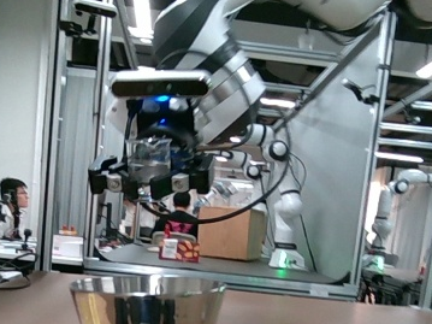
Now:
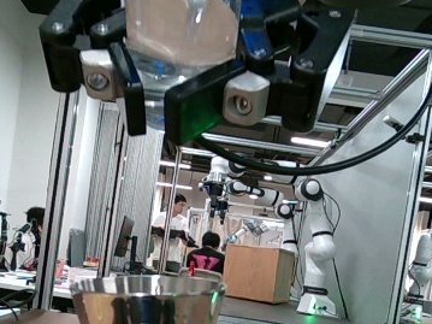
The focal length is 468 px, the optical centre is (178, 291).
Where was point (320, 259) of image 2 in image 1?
[289, 216]
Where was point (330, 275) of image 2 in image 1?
[298, 230]
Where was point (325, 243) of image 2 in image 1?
[293, 201]
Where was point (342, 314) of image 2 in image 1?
[310, 267]
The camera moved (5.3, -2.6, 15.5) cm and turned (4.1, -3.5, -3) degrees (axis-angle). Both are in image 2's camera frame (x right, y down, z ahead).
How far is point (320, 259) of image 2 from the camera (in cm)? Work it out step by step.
Match in image 1: (289, 216)
Lens distortion: small
Without the rotation = (289, 216) rotated by (-4.1, 3.5, 3) degrees = (322, 256)
Disparity in y = 256 − 259 = -3 px, too small to triangulate
Estimated depth ≈ 243.6 cm
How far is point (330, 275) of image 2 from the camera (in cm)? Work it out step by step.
Match in image 1: (298, 230)
Lens distortion: small
Without the rotation = (298, 230) rotated by (-4.1, 3.5, 3) degrees = (330, 270)
Disparity in y = 270 − 275 = -5 px, too small to triangulate
Estimated depth ≈ 255.1 cm
